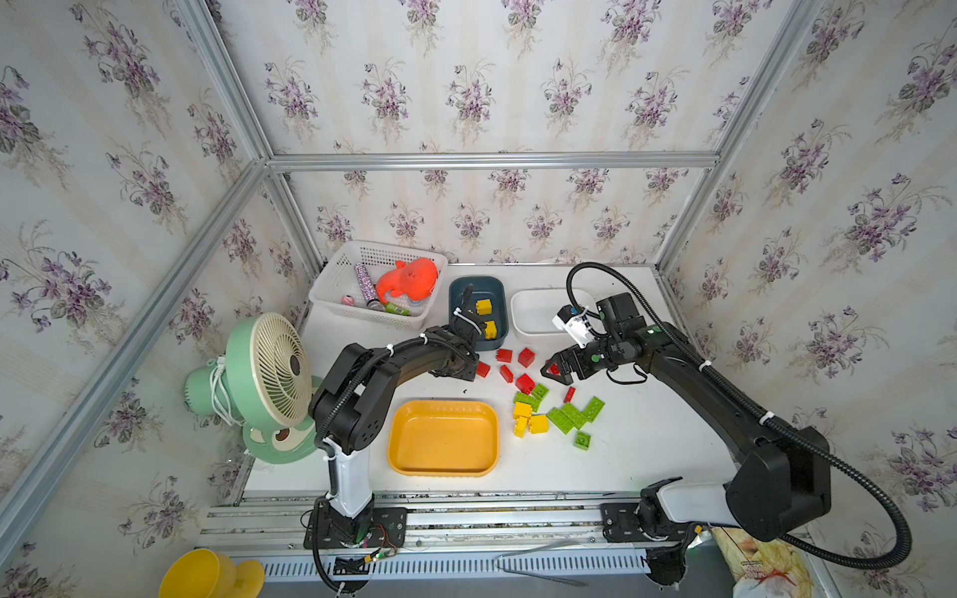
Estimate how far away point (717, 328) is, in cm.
104.2
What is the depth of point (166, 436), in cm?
66.6
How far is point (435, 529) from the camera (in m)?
0.750
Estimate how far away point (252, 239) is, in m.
0.933
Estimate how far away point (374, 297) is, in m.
1.074
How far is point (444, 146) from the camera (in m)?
1.012
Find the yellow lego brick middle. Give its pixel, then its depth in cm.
(484, 306), 109.6 cm
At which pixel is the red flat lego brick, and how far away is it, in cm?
(504, 372), 96.2 cm
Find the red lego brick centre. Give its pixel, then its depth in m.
(525, 383), 0.938 m
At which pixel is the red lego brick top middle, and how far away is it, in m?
(526, 357), 0.977 m
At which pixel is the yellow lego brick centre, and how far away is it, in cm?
(521, 408), 90.2 cm
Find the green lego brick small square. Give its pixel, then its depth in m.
(539, 392), 0.925 m
